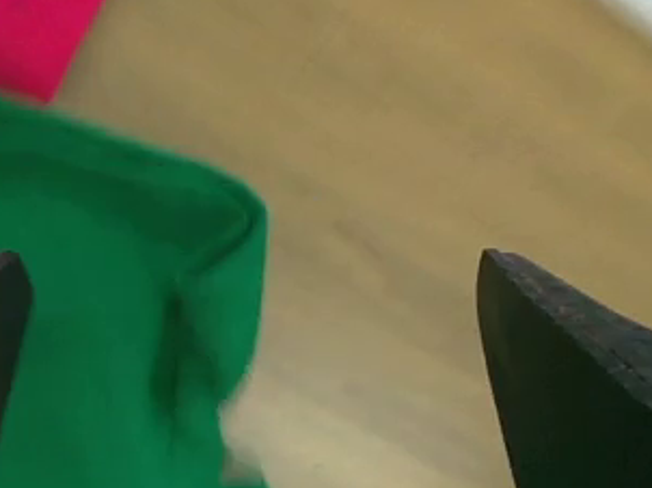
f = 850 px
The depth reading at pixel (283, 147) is 445 mm.
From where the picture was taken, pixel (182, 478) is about 408 mm away.
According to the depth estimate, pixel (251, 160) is 437 mm from the camera.
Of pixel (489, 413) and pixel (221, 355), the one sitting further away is pixel (489, 413).
